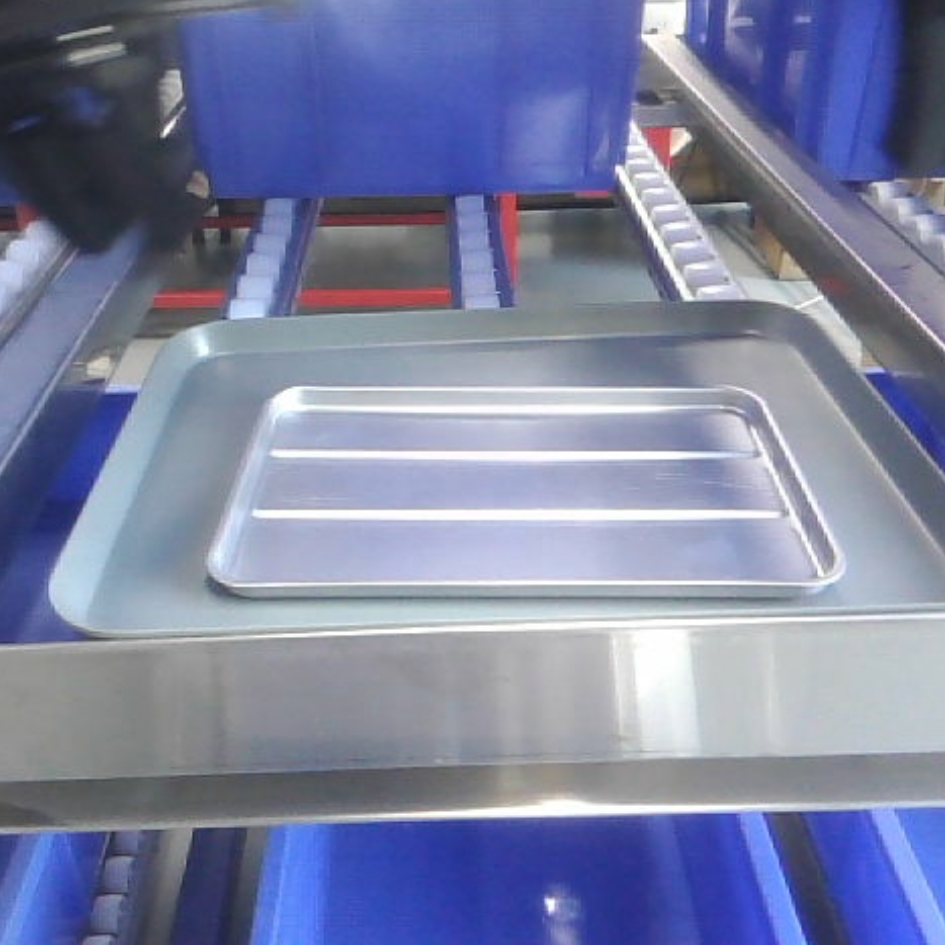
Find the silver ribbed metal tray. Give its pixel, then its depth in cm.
(332, 490), 43.3 cm
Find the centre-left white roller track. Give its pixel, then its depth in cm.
(268, 276), 67.4 cm
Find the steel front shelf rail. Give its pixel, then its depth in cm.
(689, 715), 35.4 cm
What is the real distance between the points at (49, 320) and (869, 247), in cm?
49.5
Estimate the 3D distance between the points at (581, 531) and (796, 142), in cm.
52.2
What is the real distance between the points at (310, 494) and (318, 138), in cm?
40.7
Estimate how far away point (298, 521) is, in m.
0.42
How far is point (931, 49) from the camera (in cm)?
28.8
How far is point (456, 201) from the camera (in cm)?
77.9
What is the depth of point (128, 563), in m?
0.40
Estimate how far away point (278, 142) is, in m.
0.75
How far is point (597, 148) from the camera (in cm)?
75.0
